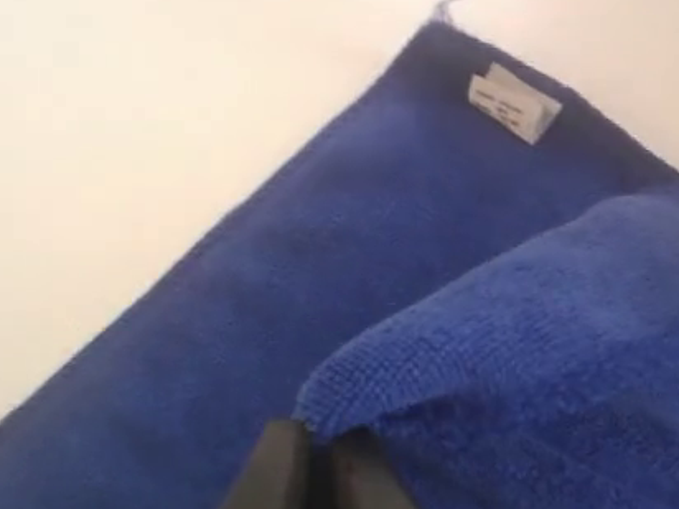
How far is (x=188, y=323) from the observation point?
265 mm

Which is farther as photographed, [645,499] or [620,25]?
[620,25]

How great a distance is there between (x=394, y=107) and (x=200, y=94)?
73 mm

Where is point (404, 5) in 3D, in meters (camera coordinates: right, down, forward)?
(0.024, -0.092, 0.306)

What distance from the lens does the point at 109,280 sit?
10.98 inches

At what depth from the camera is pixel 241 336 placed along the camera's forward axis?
0.258 metres

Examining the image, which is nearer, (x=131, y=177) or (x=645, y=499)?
(x=645, y=499)

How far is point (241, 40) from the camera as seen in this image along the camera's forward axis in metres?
0.308

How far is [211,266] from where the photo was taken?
0.272m

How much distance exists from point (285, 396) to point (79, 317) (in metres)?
0.081

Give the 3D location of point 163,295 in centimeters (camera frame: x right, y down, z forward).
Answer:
(-5.9, 1.4, 27.2)

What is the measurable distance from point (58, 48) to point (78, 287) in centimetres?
10.2

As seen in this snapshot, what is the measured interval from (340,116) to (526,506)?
0.146 metres

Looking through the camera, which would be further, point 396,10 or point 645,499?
point 396,10

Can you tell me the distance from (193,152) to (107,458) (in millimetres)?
111

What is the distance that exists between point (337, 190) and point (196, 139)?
58 mm

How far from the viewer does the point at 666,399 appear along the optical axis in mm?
228

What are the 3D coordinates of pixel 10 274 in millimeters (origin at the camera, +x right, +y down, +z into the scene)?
(-117, 7, 286)

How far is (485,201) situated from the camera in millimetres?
266

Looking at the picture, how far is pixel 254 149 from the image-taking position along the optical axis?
29.0 centimetres

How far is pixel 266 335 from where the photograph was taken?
0.257 meters
